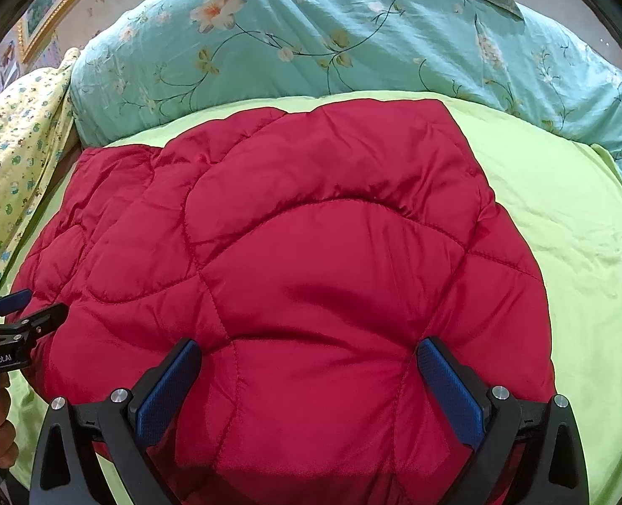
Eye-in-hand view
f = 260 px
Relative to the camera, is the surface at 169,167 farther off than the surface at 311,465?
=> Yes
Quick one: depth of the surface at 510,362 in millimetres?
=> 83 millimeters
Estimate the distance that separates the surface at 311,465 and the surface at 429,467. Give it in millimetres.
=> 49 millimeters
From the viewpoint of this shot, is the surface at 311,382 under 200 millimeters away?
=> Yes
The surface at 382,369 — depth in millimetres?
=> 96 millimeters
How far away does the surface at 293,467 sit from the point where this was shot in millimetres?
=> 72 millimeters
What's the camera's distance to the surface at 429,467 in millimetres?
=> 69 millimeters
